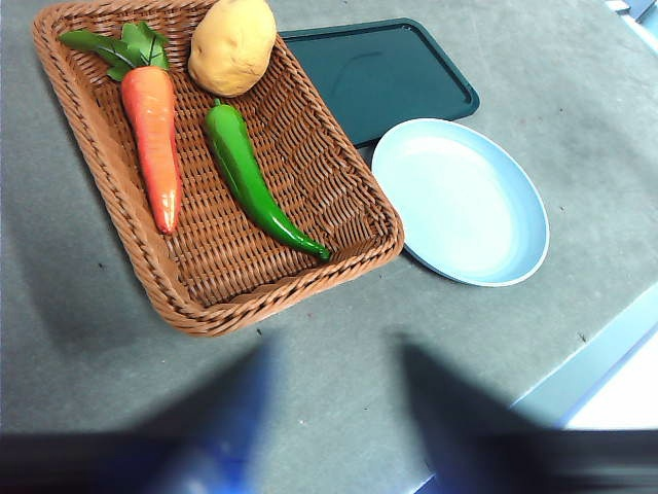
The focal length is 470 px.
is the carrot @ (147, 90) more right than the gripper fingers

No.

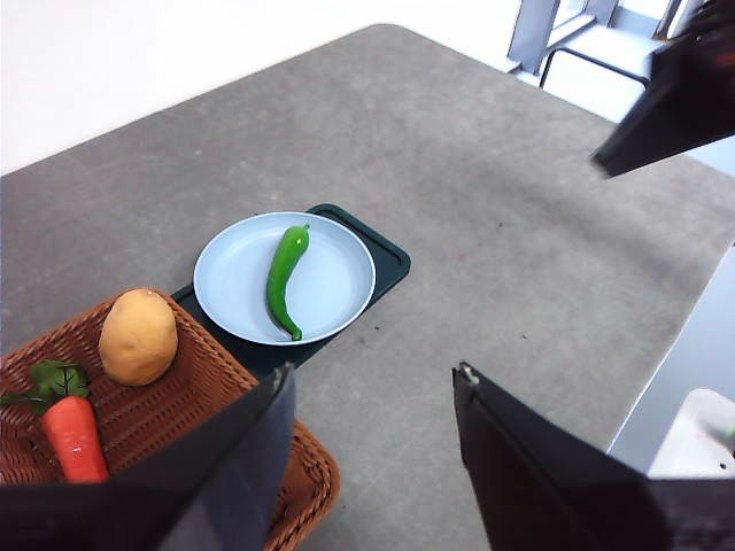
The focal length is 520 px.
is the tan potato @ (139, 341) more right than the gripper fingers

No.

